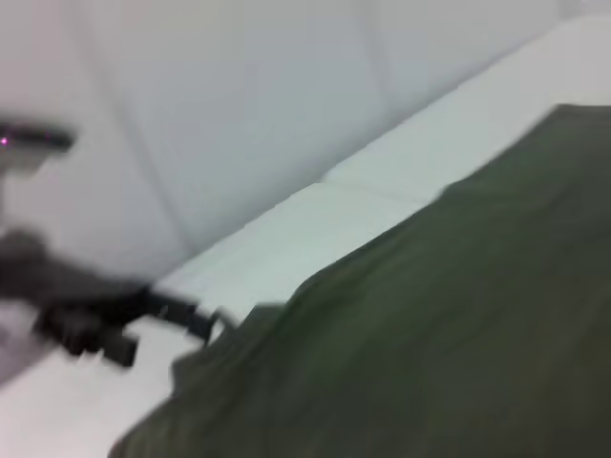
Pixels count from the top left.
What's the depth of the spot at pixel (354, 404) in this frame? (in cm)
44.0

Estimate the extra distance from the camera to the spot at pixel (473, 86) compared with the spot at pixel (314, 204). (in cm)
12.6

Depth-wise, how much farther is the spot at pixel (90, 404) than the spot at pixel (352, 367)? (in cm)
12.2

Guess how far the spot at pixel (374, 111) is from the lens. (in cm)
91.6

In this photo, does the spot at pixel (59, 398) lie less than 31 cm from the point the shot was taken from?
no

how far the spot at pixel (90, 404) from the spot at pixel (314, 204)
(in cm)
37.2

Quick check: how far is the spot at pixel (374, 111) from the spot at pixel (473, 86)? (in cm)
16.1

